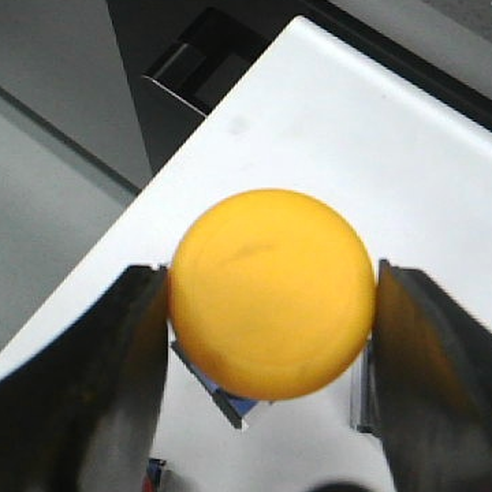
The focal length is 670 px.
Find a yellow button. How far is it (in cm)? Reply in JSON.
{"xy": [269, 276], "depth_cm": 12.0}
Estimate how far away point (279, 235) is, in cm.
12.4
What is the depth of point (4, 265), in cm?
103.1
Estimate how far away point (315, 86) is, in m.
0.34
